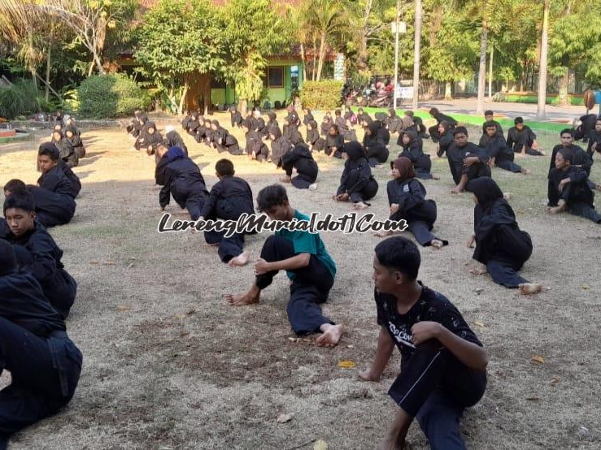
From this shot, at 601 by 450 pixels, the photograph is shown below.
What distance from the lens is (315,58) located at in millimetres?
32873

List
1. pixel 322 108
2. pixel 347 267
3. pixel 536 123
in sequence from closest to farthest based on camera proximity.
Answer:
pixel 347 267
pixel 536 123
pixel 322 108

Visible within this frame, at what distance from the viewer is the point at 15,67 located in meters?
25.7

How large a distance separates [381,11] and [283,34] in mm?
12127

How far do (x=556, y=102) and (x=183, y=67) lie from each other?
70.6 ft

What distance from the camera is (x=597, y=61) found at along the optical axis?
33653 mm

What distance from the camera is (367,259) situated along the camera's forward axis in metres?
7.06

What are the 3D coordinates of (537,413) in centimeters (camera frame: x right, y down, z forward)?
(129, 102, 375)

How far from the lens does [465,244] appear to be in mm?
7646

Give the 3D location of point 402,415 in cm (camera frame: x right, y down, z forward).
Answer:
(48, 90, 326)

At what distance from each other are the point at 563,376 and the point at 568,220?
5062mm

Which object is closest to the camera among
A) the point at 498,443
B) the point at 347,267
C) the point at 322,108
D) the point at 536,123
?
the point at 498,443

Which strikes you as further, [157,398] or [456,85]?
[456,85]

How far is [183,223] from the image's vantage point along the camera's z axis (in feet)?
28.3

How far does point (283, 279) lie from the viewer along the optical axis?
247 inches

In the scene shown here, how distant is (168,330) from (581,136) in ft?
44.4

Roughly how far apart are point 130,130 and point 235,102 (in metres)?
12.8

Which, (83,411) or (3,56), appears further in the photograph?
(3,56)

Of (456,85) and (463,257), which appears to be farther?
(456,85)

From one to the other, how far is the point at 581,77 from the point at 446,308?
40.2 m

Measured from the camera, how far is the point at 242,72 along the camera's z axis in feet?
94.1

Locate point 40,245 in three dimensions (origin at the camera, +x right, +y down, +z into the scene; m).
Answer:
(-1.84, 0.15, 4.79)

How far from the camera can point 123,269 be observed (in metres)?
6.74
